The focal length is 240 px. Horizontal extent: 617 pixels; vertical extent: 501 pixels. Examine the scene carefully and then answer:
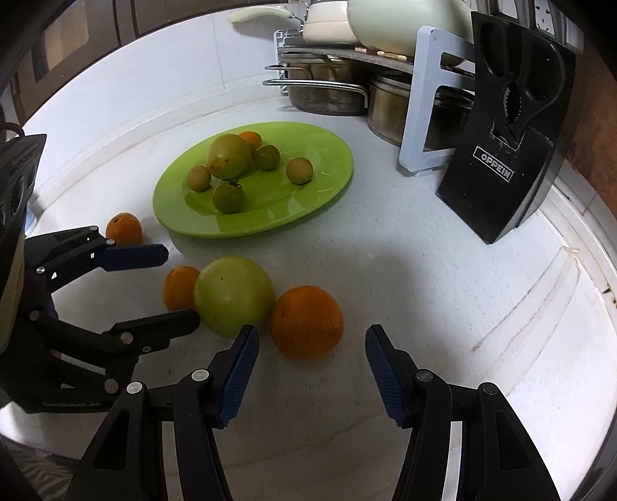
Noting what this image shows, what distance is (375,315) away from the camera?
0.150 meters

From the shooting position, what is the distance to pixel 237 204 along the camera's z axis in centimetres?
19.3

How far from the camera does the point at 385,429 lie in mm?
108

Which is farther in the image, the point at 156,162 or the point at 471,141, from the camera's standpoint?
the point at 156,162

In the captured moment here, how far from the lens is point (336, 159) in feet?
0.753

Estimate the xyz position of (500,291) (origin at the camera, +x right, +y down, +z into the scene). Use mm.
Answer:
(159, 23, 153)

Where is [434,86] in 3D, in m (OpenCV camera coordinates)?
(0.109, -0.158, 0.145)

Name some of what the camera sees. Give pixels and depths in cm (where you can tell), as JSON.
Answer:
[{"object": "black knife block", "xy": [508, 135]}, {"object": "big green fruit", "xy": [233, 295], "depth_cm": 11.6}, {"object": "small orange", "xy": [179, 287], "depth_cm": 13.6}, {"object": "lime green plate", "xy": [331, 181], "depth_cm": 20.5}, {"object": "larger orange", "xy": [306, 321], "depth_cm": 11.2}]

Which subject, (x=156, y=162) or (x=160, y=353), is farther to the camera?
(x=156, y=162)

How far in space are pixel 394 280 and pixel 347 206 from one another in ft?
0.275

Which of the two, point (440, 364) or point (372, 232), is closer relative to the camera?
point (440, 364)

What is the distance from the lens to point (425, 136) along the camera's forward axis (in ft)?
0.625

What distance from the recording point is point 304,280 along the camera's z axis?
0.167 m

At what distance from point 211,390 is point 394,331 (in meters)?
0.115

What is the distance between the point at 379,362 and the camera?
3.68 inches

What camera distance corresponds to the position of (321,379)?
0.420 ft

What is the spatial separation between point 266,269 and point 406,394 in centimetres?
13.1

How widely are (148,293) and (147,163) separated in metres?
0.277
